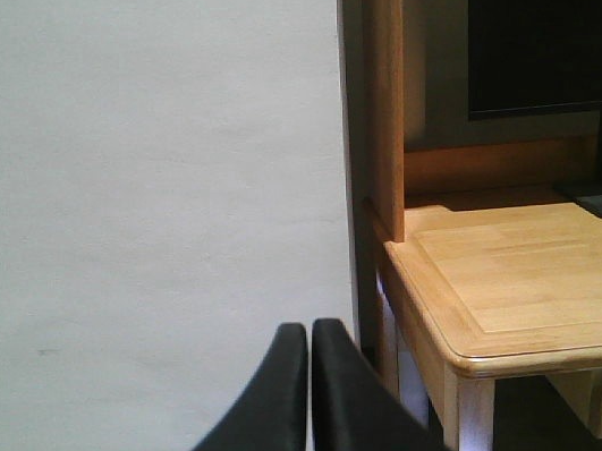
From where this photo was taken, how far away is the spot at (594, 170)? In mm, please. Around 996 mm.
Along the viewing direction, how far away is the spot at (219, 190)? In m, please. Around 0.777 m.
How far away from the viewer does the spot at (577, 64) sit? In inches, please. Around 32.1 in.
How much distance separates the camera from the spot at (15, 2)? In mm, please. Around 681 mm.
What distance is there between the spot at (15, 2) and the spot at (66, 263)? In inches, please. Around 13.5 in.
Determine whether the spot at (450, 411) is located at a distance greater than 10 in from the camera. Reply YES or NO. YES.
